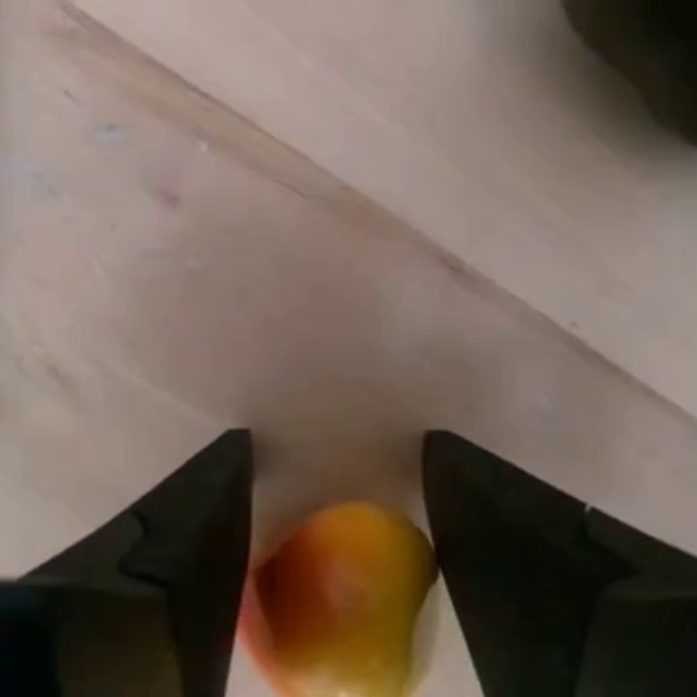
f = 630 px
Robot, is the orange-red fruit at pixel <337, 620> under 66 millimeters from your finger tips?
Yes.
